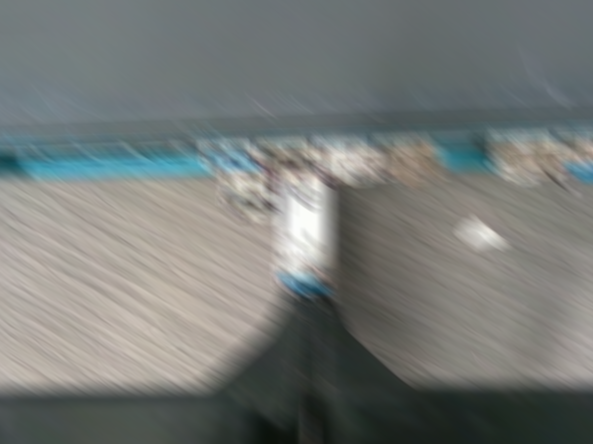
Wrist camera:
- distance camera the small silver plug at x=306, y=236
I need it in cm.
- 13.4 cm
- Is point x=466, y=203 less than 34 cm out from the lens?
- yes
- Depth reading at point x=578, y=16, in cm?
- 10.4 cm
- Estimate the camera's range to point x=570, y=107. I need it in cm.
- 10.3 cm
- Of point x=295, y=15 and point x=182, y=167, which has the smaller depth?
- point x=295, y=15
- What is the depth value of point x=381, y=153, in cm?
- 12.0 cm
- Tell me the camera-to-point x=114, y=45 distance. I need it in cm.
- 12.4 cm
